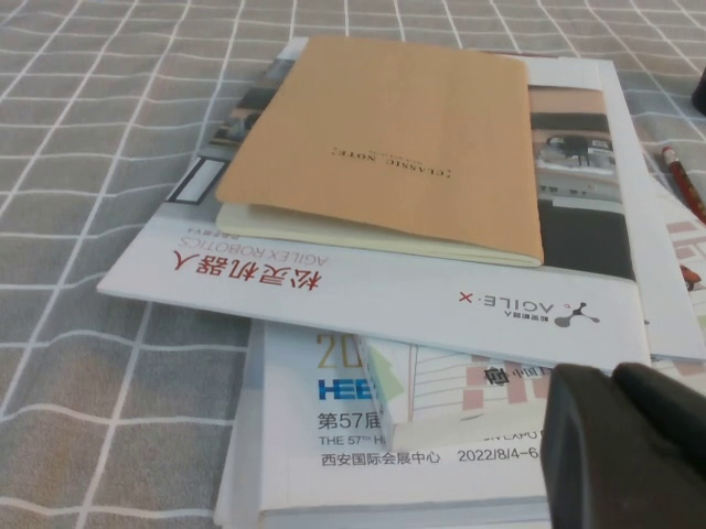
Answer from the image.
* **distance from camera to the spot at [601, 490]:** 2.8 inches.
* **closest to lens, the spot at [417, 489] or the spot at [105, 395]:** The spot at [417, 489].
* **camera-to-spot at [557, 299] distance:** 10.7 inches.
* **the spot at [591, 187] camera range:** 13.2 inches.
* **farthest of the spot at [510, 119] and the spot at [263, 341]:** The spot at [510, 119].
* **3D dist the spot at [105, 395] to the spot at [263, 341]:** 2.7 inches.
